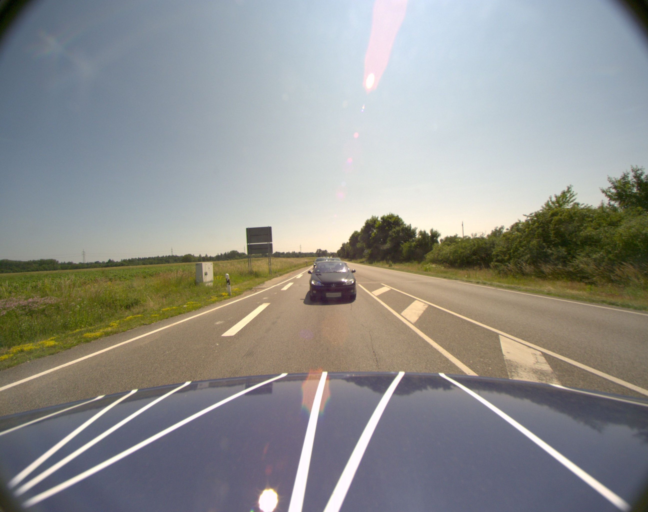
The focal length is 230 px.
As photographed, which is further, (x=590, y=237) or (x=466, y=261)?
(x=466, y=261)

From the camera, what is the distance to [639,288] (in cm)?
887

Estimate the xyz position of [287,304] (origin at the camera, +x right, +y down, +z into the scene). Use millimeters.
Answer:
(-1356, 1652, 8111)

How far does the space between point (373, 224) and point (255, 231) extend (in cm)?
3829

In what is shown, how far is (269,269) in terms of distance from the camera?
2413 centimetres

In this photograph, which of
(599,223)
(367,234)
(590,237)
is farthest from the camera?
(367,234)

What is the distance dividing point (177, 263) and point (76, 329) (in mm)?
70461

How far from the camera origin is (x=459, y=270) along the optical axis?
17.3 meters

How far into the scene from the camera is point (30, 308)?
7102 millimetres

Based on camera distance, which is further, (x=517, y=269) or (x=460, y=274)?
(x=460, y=274)

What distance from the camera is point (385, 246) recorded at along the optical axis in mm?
44187

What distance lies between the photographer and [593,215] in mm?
12647

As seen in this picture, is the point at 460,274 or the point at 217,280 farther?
the point at 460,274

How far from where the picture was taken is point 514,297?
27.6 ft

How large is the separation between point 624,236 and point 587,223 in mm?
3303

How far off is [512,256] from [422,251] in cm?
1669

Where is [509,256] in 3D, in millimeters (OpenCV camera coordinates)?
(12137, -164, 14995)

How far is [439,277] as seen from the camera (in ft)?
51.1

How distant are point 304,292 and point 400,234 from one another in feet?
101

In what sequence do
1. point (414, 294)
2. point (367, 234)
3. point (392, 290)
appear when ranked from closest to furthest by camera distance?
point (414, 294) < point (392, 290) < point (367, 234)

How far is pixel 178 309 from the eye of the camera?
777 centimetres

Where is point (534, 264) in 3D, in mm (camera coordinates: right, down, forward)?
(12859, 357, 13993)

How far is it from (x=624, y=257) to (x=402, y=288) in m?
9.30
